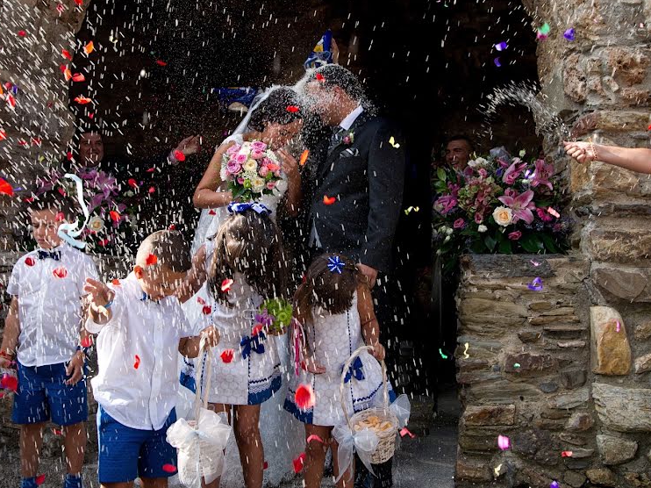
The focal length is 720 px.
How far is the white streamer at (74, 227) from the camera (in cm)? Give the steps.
Edges: (77, 176), (71, 246)
Real span ≈ 33.4 cm
Apparent span = sqrt((77 - 71)^2 + (246 - 176)^2) = 70 px
Distance = focal length * real span / apparent span = 720 * 33.4 / 70 = 343.5 cm
